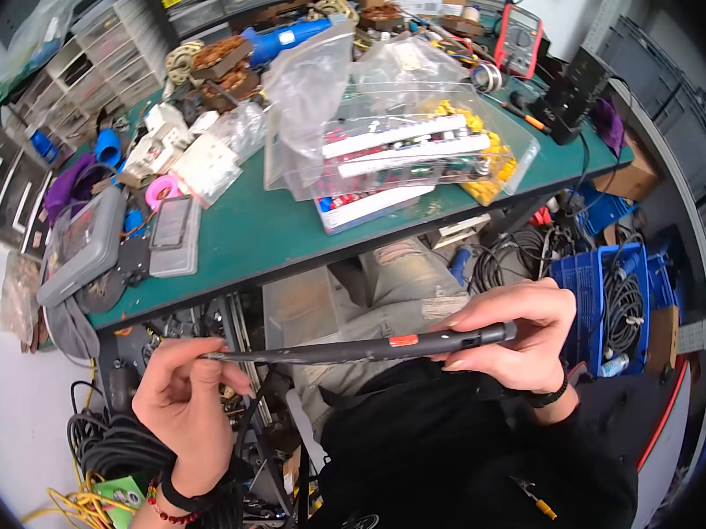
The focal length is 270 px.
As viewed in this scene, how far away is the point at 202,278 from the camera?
0.919ft

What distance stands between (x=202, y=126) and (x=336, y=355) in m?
0.387

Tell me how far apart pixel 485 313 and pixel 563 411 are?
11.54 inches

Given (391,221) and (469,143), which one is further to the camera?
(391,221)

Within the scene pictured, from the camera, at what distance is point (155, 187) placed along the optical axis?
29.1cm

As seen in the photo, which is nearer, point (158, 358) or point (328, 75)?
point (158, 358)

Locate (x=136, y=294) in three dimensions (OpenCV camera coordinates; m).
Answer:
(-0.279, 0.041, 0.269)

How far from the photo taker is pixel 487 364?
139mm

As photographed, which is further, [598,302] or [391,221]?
[598,302]

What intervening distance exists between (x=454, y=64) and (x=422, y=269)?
37.2cm

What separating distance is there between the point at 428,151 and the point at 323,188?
0.101 metres

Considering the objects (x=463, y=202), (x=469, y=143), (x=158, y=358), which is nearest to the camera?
(x=158, y=358)

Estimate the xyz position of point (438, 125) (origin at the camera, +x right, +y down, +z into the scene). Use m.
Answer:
(0.084, -0.135, 0.231)

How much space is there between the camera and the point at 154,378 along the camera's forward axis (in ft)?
0.409

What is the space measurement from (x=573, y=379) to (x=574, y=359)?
0.652 feet

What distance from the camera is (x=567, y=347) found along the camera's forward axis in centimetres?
84.6

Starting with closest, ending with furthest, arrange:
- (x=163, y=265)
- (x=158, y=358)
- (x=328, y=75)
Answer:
(x=158, y=358), (x=328, y=75), (x=163, y=265)

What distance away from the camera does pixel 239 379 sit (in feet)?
0.565

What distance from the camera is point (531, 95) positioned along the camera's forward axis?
375mm

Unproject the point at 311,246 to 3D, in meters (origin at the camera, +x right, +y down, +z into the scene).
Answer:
(-0.045, -0.020, 0.292)

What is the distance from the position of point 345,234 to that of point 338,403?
27.0 centimetres

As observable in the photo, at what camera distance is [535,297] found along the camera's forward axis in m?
0.129

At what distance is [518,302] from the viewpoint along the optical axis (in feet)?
0.422
